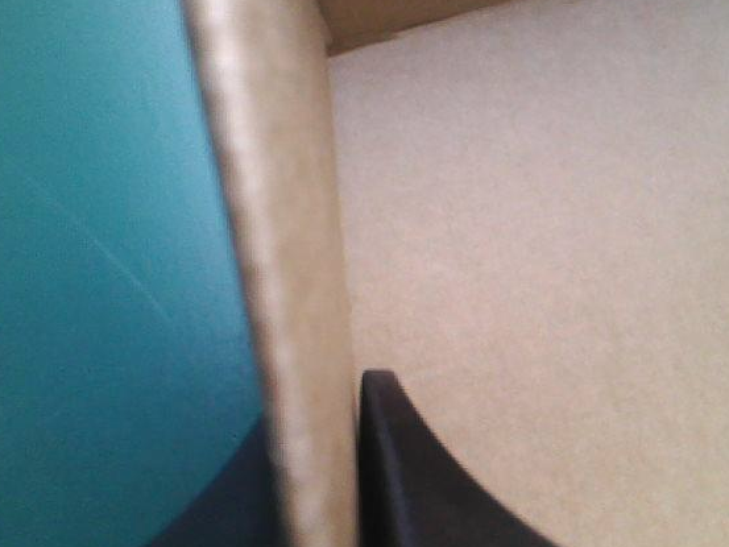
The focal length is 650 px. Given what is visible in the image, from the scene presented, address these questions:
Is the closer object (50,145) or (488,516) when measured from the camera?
(488,516)

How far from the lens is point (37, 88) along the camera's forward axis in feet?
1.02

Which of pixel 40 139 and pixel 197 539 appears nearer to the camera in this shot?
pixel 197 539

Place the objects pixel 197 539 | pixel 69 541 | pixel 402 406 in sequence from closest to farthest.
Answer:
pixel 197 539 < pixel 402 406 < pixel 69 541

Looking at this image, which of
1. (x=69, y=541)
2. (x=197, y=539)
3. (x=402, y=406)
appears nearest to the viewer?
(x=197, y=539)

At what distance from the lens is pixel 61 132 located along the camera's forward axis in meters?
0.31

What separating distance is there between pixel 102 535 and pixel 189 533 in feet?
0.85

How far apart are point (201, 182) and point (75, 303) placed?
81mm

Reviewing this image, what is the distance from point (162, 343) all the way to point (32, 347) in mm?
59

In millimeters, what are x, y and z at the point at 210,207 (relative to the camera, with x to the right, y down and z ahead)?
(-74, -32, 310)

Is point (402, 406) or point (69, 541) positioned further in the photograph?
point (69, 541)

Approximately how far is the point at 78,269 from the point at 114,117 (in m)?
0.08

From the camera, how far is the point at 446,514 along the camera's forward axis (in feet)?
0.24

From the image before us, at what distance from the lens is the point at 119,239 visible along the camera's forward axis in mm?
305

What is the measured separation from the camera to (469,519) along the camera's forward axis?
0.07 m

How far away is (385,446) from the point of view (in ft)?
0.30

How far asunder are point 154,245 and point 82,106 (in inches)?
3.10

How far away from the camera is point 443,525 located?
72mm

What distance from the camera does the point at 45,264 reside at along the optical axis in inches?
11.88

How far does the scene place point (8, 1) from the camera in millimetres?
317

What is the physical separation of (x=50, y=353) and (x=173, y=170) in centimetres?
10.2

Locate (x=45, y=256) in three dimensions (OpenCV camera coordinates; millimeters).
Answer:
(-150, -8, 302)

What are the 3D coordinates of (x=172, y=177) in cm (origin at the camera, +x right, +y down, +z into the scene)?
(-9.3, -4.7, 31.0)
